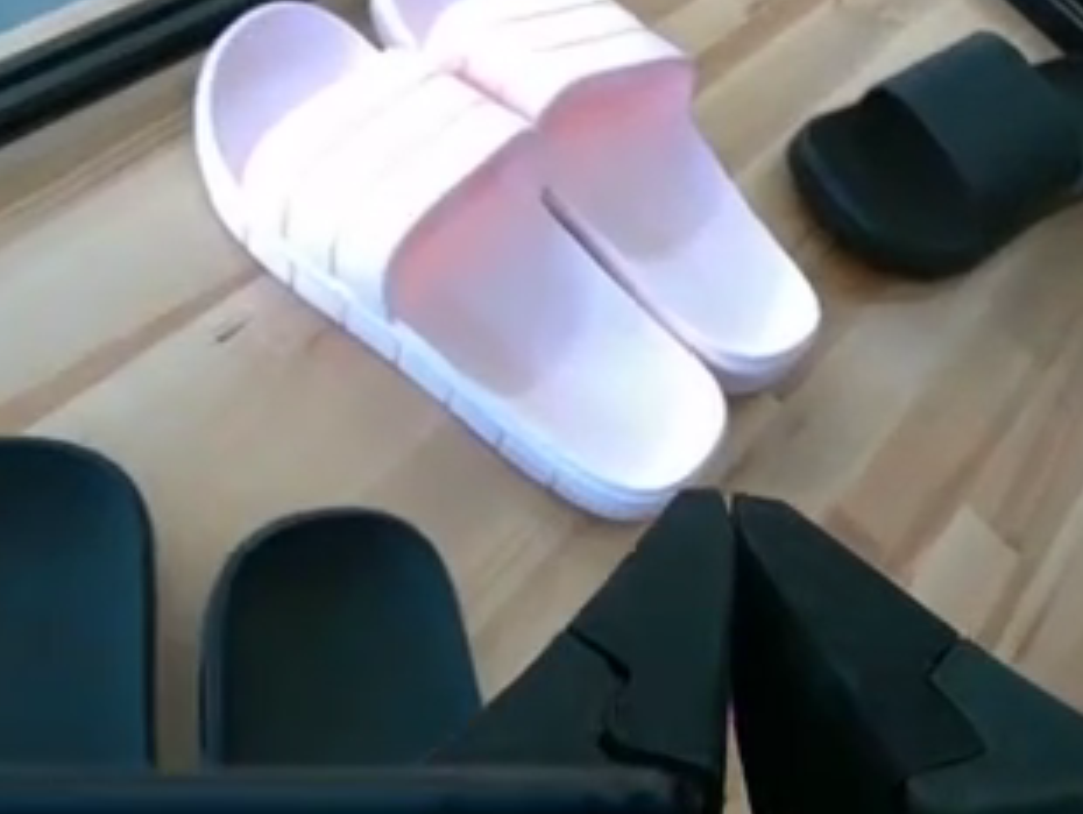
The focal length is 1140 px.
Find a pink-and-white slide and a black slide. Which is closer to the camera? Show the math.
Pink-and-white slide: at (368, 162), depth ≈ 40.0 cm
Black slide: at (979, 137), depth ≈ 54.6 cm
Depths: 40.0 < 54.6
Answer: pink-and-white slide
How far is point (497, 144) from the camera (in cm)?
41.4
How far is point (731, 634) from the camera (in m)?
0.08
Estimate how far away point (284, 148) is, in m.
0.41
